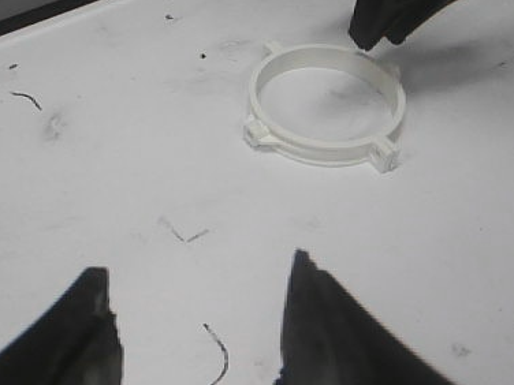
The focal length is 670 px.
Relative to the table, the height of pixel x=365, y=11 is 79 millimetres.
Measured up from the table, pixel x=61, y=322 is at 274 millimetres.
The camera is 362 millimetres above the table.
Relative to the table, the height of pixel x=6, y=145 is 0 millimetres.
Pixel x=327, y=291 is 268 millimetres above the table.
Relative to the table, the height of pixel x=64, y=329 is 275 millimetres.
